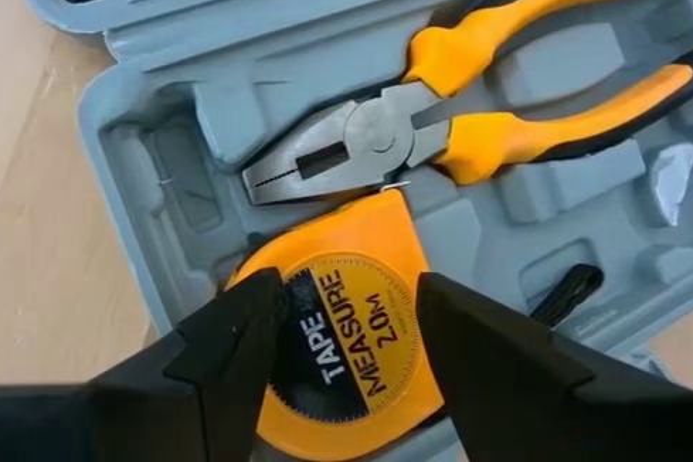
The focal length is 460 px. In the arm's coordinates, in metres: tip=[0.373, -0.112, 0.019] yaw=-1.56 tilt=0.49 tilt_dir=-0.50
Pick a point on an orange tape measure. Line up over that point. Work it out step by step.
Orange tape measure: pixel (343, 328)
Where the gripper would land: (355, 291)
Offset right in the image ≈ -0.005 m
Offset up in the image ≈ -0.007 m
Image right, in the arm's axes = (cos(yaw), sin(yaw)) = (cos(-1.56), sin(-1.56)) = (0.011, -1.000)
Image up, in the arm's axes = (-sin(yaw), cos(yaw)) = (1.000, 0.011)
Move = offset right * image right + offset up * image up = -0.005 * (0.011, -1.000) + (-0.007) * (1.000, 0.011) = (-0.007, 0.005) m
Target = tip + move = (0.373, -0.112) + (-0.007, 0.005) = (0.366, -0.107) m
Distance to move = sqrt((-0.007)^2 + 0.005^2) = 0.009 m
Lined up before the move (within 0.02 m)? 0.009 < 0.02, so yes
